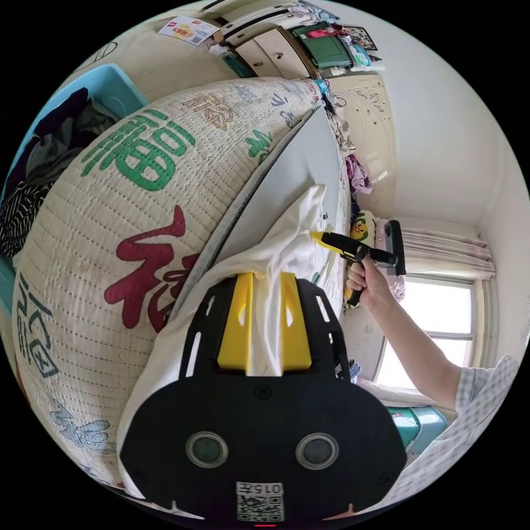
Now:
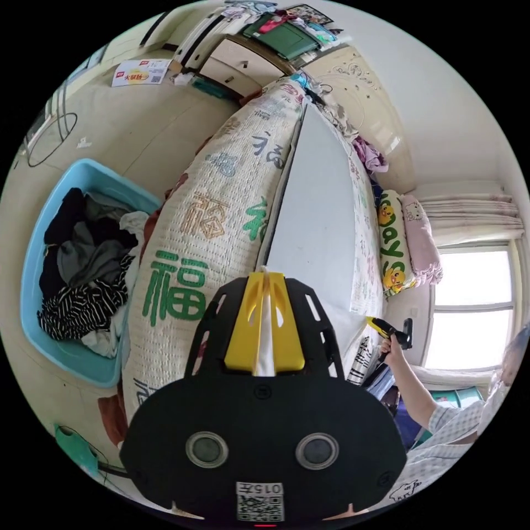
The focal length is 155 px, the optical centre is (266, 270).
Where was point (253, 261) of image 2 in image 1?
[246, 175]
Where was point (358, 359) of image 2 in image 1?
hidden
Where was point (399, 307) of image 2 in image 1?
[356, 322]
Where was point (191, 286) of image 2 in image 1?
[165, 148]
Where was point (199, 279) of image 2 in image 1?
[177, 148]
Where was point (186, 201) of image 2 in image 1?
[199, 93]
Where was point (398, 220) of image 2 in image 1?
[370, 238]
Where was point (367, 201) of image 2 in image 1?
[346, 213]
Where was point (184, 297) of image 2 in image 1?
[148, 154]
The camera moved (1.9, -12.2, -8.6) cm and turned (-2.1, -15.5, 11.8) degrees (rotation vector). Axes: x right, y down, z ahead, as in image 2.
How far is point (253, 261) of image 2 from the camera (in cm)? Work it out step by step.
Same point in image 1: (246, 175)
Lens distortion: too large to triangulate
Estimated depth ~ 27.6 cm
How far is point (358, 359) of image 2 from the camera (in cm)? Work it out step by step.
Same point in image 1: hidden, so can't triangulate
Estimated depth ~ 65.8 cm
